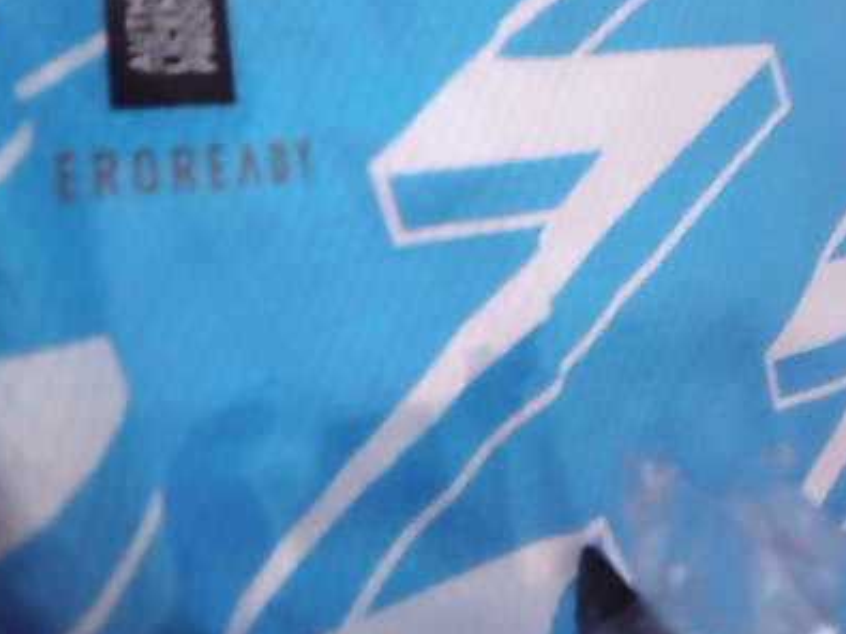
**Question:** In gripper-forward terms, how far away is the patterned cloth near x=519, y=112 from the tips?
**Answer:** 0.068 m

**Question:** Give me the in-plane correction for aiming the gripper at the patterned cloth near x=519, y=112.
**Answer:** right 0.031 m / up 0.020 m

